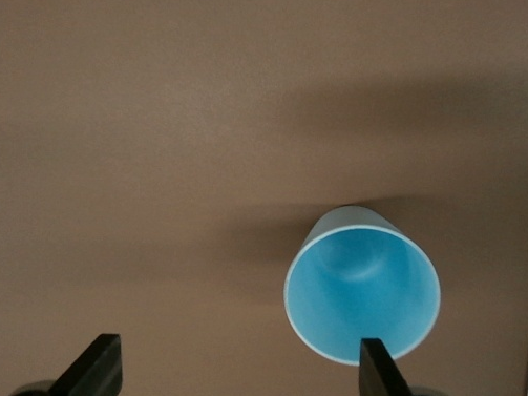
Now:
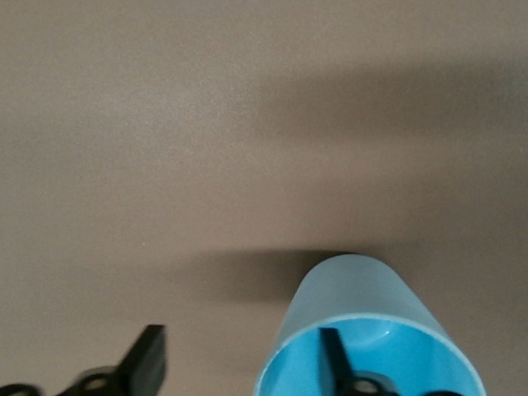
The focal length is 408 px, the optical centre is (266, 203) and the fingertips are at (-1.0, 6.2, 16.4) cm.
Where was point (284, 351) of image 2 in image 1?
[300, 264]
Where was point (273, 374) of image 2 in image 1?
[294, 281]
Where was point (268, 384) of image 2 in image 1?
[288, 288]
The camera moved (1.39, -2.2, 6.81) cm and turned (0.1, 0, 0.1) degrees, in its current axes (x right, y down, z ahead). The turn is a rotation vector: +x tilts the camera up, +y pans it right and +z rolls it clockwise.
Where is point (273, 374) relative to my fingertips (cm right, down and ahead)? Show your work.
In image 1: (294, 281)
Lens distortion: small
With the camera's turn undone = (294, 281) rotated by (-0.1, 0, -0.1) degrees = (294, 282)
Parallax in y = 282 − 374 = -92 px
Pixels from centre = 282 − 203 = 79 px
Depth = (focal length × move down − pixels from centre × move ahead) / parallax = (408 × (-2.2) − 79 × 6.81) / (-92) = (-897.6 − 537.99) / (-92) = -1435.59 / (-92) = 15.6 cm
Right of the camera = (x − centre x) × depth / focal length = (273 − 266) × 15.6 / 408 = 0.3 cm
Down from the camera = (y − centre y) × depth / focal length = (374 − 203) × 15.6 / 408 = 6.5 cm
From the fingertips = (right, down, depth) − fingertips = (0.3, 6.5, 15.6) − (-1.0, 6.2, 16.4) = (1.3, 0.3, -0.8) cm
Between the fingers? yes
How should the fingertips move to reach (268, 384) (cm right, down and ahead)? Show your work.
In image 1: (288, 288)
Lens distortion: small
With the camera's turn undone = (288, 288) rotated by (-0.1, 0, -0.1) degrees = (288, 289)
Parallax in y = 289 − 384 = -95 px
Pixels from centre = 289 − 203 = 86 px
Depth = (focal length × move down − pixels from centre × move ahead) / parallax = (408 × (-2.2) − 86 × 6.81) / (-95) = (-897.6 − 585.66) / (-95) = -1483.26 / (-95) = 15.6 cm
Right of the camera = (x − centre x) × depth / focal length = (268 − 266) × 15.6 / 408 = 0.1 cm
Down from the camera = (y − centre y) × depth / focal length = (384 − 203) × 15.6 / 408 = 6.9 cm
From the fingertips = (right, down, depth) − fingertips = (0.1, 6.9, 15.6) − (-1.0, 6.2, 16.4) = (1.1, 0.7, -0.8) cm
Between the fingers? yes
